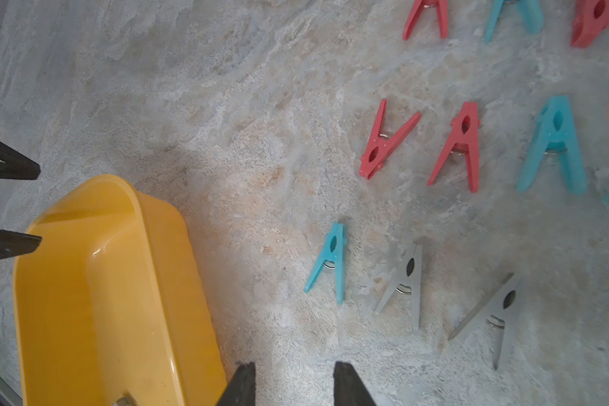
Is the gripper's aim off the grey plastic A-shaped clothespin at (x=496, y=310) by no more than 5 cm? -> nope
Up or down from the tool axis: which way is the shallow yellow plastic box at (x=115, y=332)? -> down
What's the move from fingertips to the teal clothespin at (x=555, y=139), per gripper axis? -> right 15.3 cm, up 5.5 cm, forward 10.3 cm
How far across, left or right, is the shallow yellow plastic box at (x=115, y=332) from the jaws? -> left 18.6 cm
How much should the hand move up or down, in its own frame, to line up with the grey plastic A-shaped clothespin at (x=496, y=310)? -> down 3.1 cm
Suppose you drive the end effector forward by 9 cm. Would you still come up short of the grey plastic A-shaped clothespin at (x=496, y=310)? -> nope
